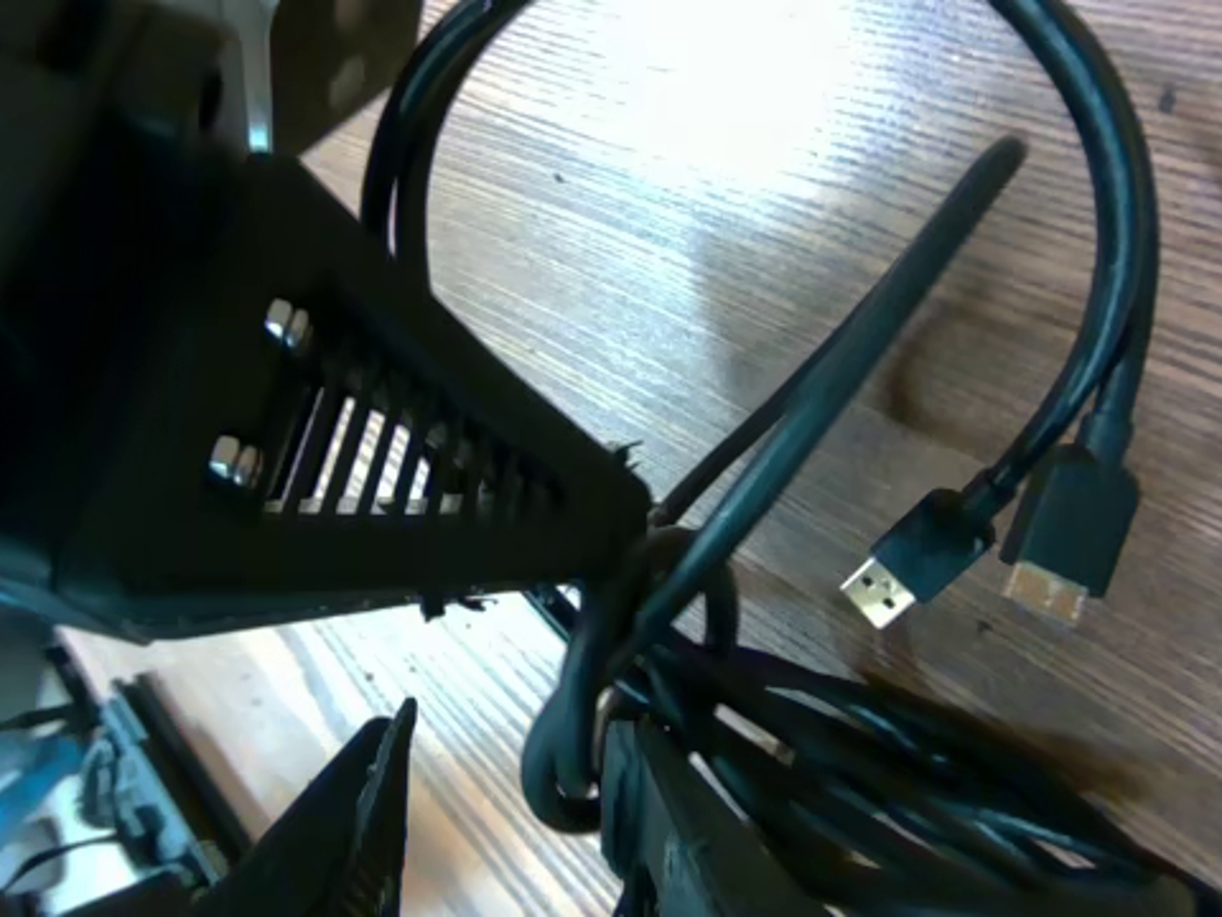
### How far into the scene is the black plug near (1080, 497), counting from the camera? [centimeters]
12.9

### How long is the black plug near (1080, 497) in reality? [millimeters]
26

